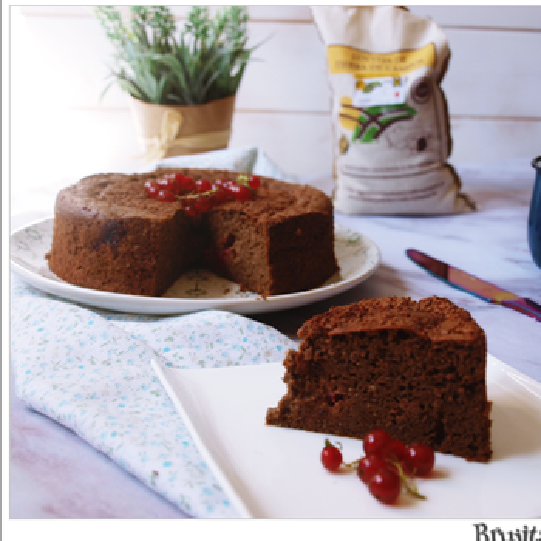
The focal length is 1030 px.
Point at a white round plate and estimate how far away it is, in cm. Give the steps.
Pixel: (189, 283)
Edge pixels: (13, 271), (371, 274)
Size in pixels = sqrt((371 - 13)^2 + (274 - 271)^2) = 358 px
Physical size ≈ 23.7 cm
Depth = focal length * physical size / size in pixels = 1030 * 23.7 / 358 = 68.2 cm
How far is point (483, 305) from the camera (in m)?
0.65
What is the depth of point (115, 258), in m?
0.65
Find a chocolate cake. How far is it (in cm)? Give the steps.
Pixel: (183, 243)
Edge pixels: (53, 234), (331, 240)
Size in pixels = sqrt((331 - 53)^2 + (240 - 234)^2) = 278 px
Physical size ≈ 18.0 cm
Depth = focal length * physical size / size in pixels = 1030 * 18.0 / 278 = 66.7 cm
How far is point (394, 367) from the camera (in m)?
0.50
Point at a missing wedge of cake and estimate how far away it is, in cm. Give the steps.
Pixel: (391, 376)
Edge pixels: (285, 367), (484, 382)
Size in pixels = sqrt((484 - 285)^2 + (382 - 367)^2) = 200 px
Physical size ≈ 9.7 cm
Depth = focal length * physical size / size in pixels = 1030 * 9.7 / 200 = 50.0 cm
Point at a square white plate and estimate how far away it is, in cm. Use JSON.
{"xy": [501, 486], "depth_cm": 46.6}
